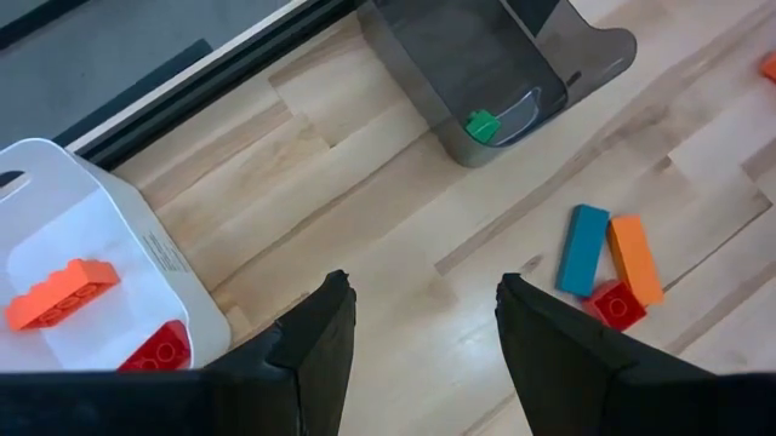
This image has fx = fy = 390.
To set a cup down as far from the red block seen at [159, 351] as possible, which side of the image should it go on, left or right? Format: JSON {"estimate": "right"}
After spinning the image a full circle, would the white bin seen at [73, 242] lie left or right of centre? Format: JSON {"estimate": "left"}
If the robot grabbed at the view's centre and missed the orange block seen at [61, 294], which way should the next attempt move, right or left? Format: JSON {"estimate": "left"}
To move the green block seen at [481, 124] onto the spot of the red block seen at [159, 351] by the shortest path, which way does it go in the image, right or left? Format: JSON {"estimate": "left"}
